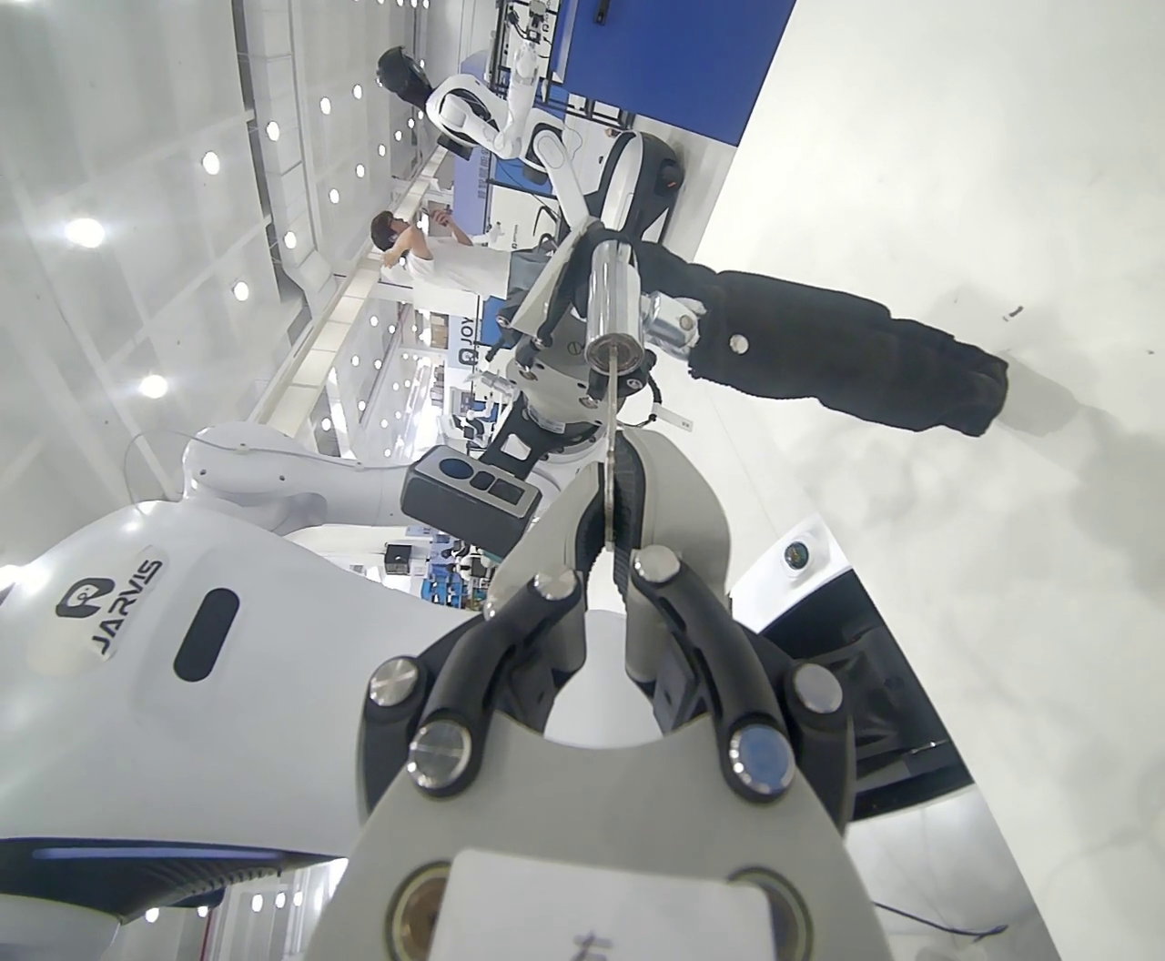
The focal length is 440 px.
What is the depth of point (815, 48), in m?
0.46
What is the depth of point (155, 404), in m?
3.63
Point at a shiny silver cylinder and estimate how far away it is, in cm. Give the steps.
Position in the image: (612, 305)
Edge pixels: (588, 305), (640, 309)
Apparent size = sqrt((640 - 588)**2 + (309 - 305)**2) = 52 px
Actual size ~ 1.8 cm
Distance = focal length * actual size / apparent size = 440 * 1.8 / 52 = 15.2 cm
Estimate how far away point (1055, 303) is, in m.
0.24
